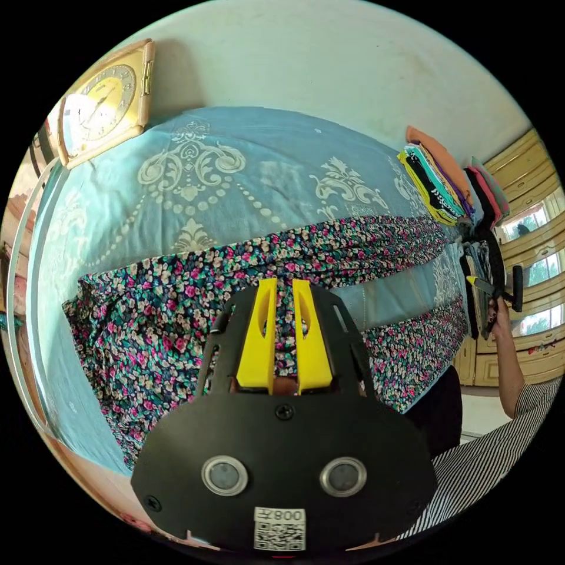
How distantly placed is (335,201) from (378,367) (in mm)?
374

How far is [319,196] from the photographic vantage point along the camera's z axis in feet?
1.095

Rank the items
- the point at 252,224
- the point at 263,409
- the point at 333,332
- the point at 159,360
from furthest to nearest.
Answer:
the point at 252,224, the point at 159,360, the point at 333,332, the point at 263,409

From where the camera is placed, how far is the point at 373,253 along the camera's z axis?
0.321 meters

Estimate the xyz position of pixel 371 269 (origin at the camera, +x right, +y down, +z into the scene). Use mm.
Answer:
(183, -37, 320)

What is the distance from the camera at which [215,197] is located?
0.268 metres

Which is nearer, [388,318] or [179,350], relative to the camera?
[179,350]

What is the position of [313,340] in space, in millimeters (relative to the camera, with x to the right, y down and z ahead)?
(15, 26, 79)

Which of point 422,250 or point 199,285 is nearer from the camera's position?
point 199,285

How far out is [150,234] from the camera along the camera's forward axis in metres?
0.223

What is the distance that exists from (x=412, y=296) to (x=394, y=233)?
17.3 centimetres

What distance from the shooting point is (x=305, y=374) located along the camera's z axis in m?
0.065

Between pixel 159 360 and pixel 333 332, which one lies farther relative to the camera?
pixel 159 360

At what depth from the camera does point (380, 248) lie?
13.17 inches

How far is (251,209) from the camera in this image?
0.283 m

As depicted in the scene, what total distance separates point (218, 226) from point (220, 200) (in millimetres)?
57

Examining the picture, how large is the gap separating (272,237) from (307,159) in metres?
0.269

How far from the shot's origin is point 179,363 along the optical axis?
0.646 feet

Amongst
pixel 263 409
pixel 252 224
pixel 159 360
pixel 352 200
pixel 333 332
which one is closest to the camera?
pixel 263 409

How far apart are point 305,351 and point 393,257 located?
1.277 ft

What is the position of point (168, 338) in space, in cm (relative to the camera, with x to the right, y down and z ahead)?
(-16.6, 7.4, 19.8)

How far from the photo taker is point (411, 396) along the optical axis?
0.930 ft

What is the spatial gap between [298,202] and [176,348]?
1.100ft
